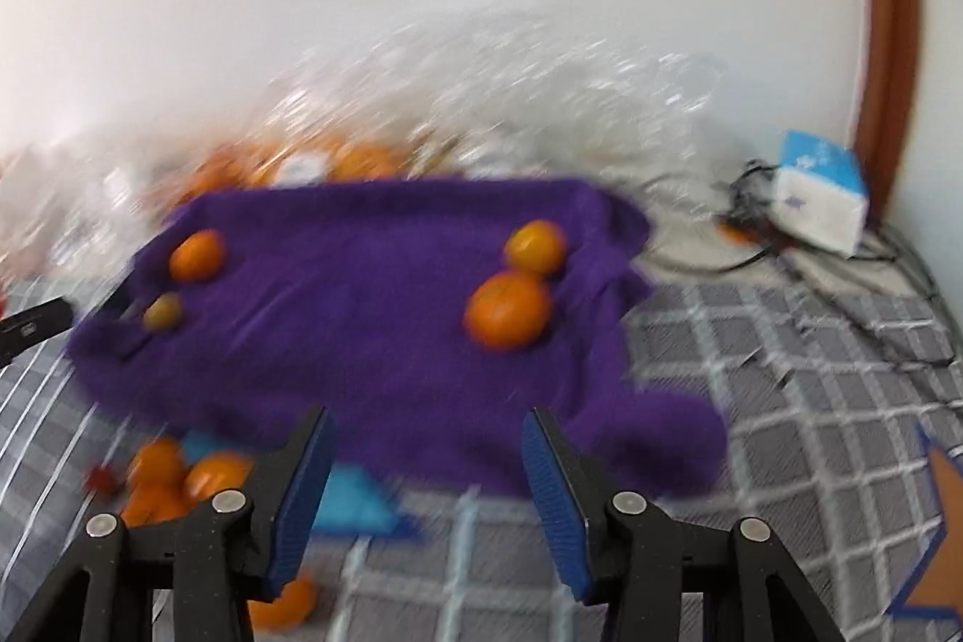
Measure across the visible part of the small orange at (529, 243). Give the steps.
Real span ≈ 3.6 cm
Endpoints: (510, 236), (565, 257)
Span in pixels = √((565 - 510)² + (257 - 236)²) = 59 px
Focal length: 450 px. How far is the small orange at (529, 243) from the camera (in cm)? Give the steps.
Distance = focal length · real span / span in pixels = 450 · 3.6 / 59 = 27.5 cm
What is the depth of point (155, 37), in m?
0.420
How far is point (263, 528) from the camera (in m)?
0.068
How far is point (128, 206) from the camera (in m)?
0.366
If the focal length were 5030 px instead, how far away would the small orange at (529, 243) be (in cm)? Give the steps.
Distance = focal length · real span / span in pixels = 5030 · 3.6 / 59 = 306.9 cm
